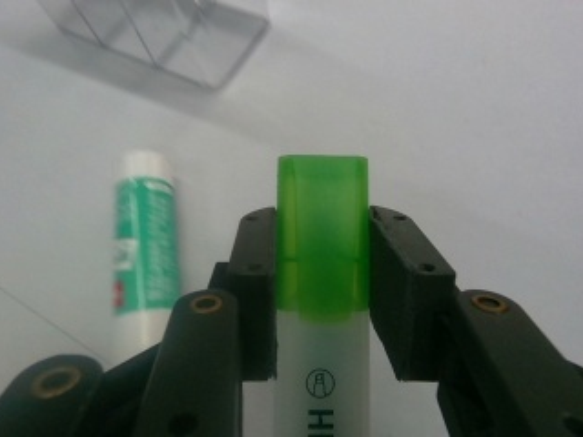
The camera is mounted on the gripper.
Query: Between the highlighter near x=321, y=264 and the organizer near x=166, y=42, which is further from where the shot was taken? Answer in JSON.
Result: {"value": "organizer"}
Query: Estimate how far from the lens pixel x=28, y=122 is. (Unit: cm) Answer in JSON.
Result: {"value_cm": 21.6}
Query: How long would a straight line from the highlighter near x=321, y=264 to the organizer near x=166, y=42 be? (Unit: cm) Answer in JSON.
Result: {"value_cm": 17.1}
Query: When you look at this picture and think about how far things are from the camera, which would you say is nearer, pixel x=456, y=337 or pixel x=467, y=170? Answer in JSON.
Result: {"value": "pixel x=456, y=337"}
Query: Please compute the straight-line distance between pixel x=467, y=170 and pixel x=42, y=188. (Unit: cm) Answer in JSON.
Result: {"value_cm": 20.7}
